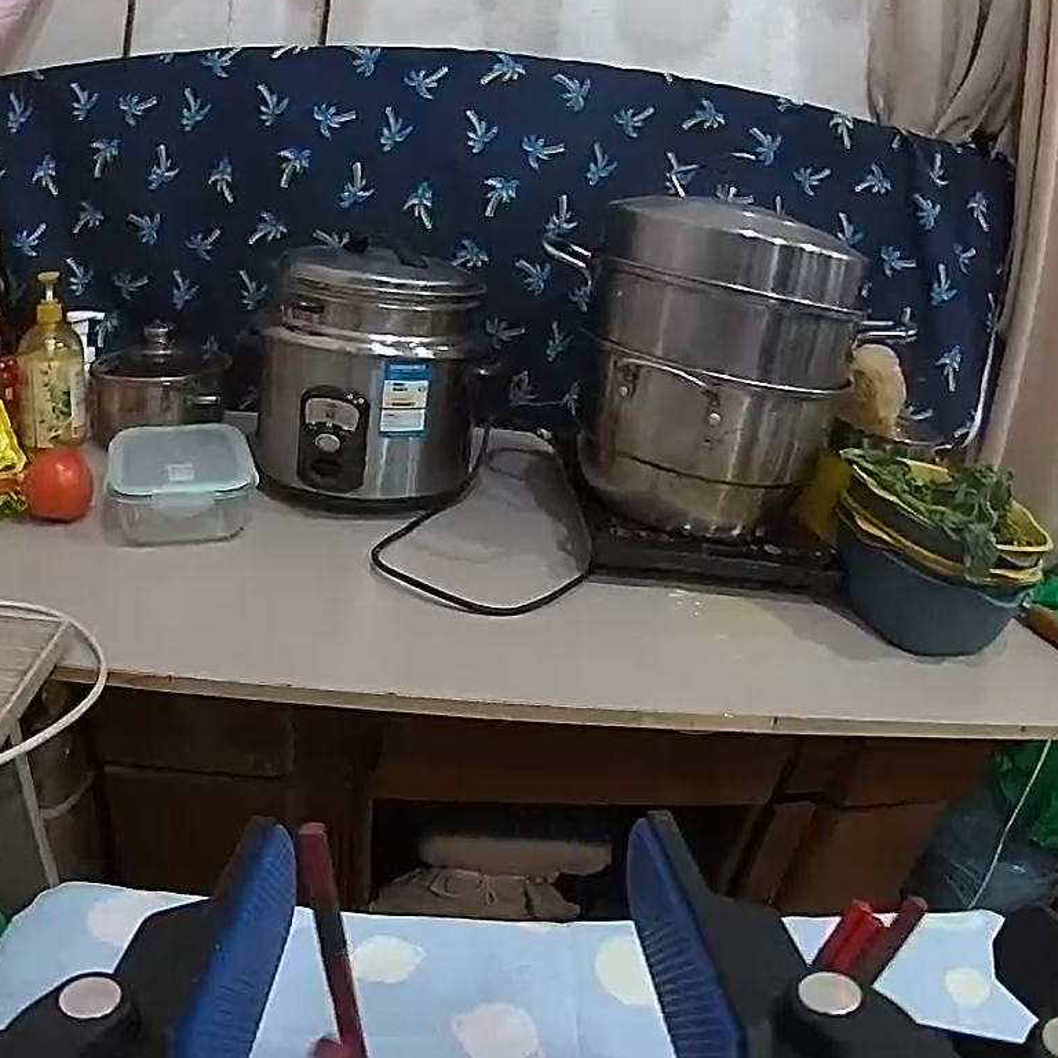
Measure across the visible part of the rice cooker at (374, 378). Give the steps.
Actual span ≈ 22.2 cm
Opposite edges: (261, 368), (475, 388)
Span in the image = √((475 − 261)² + (388 − 368)²) = 215 px
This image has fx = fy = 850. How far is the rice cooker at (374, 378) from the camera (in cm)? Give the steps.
Depth = focal length × actual span / span in the image = 850 × 22.2 / 215 = 87.8 cm
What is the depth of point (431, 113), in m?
0.920
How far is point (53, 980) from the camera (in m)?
0.402
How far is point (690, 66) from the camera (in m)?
0.987
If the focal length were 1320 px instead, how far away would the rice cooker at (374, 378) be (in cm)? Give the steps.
Depth = focal length × actual span / span in the image = 1320 × 22.2 / 215 = 136.3 cm
